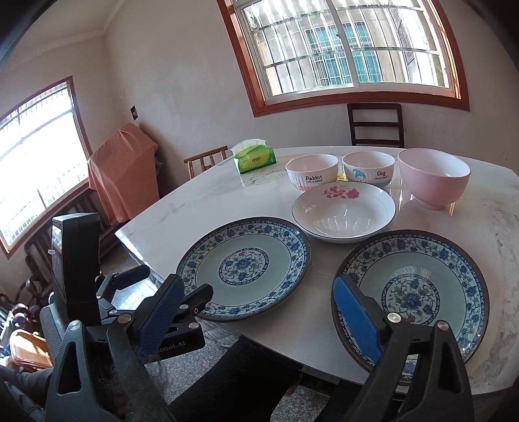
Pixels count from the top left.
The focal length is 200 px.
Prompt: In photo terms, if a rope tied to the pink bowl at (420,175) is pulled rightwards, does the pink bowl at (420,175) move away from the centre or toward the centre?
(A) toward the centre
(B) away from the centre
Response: B

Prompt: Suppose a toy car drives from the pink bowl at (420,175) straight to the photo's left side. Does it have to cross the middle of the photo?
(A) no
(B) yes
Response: B

